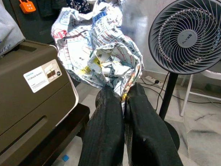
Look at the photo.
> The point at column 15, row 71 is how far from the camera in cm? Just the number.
30.9
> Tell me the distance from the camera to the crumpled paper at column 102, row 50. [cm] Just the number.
9.1
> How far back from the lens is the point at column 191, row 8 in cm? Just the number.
46.4
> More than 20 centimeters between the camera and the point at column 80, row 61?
no
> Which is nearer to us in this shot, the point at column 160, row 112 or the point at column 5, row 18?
point at column 5, row 18
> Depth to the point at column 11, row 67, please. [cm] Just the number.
30.6
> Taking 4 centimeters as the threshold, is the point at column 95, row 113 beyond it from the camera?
yes
